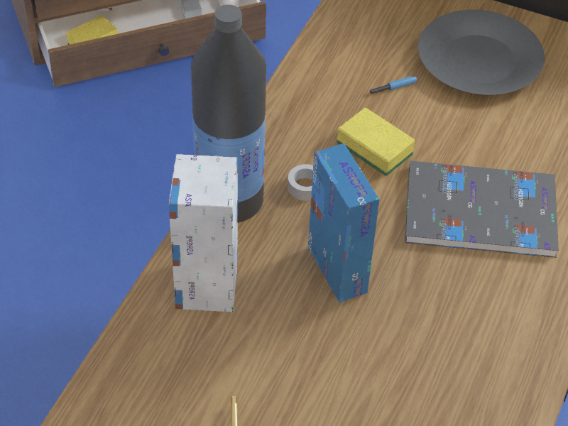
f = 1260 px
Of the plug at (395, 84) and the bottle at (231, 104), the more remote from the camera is the plug.
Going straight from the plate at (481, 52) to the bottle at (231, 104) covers 0.5 m.
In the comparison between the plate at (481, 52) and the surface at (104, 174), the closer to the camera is the plate at (481, 52).
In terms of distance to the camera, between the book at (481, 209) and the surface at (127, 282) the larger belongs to the surface at (127, 282).
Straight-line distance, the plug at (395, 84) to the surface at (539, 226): 0.3 m.
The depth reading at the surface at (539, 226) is 1.6 m.
